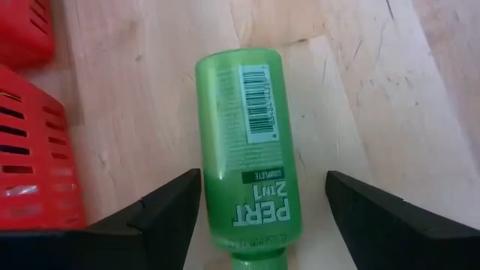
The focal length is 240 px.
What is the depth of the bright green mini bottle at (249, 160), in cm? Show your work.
Physical size ≈ 3.6 cm
Edge pixels: (202, 166), (293, 155)
Size in pixels = √((293 - 202)² + (166 - 155)²) = 92 px
Depth = focal length × physical size / size in pixels = 240 × 3.6 / 92 = 9.4 cm
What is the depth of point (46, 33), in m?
0.12
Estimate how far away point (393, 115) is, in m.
0.12
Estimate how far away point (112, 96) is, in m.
0.12
